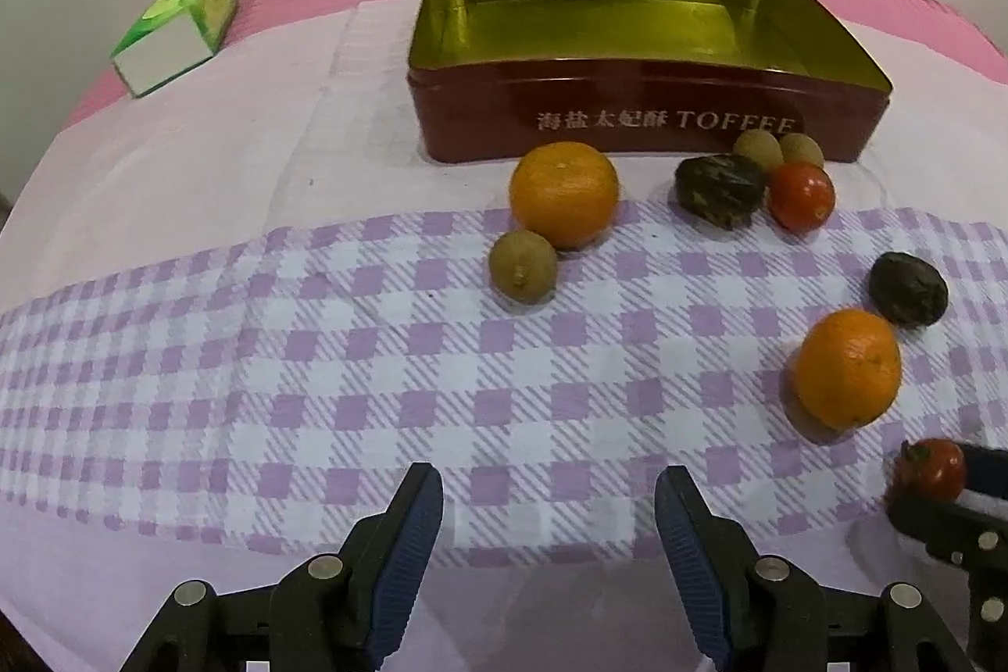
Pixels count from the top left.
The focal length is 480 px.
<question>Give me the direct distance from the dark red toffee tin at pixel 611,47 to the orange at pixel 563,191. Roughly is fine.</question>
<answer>6 inches</answer>
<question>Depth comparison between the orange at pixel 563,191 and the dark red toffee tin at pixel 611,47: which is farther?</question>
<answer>the dark red toffee tin</answer>
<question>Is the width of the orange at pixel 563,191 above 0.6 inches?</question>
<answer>yes</answer>
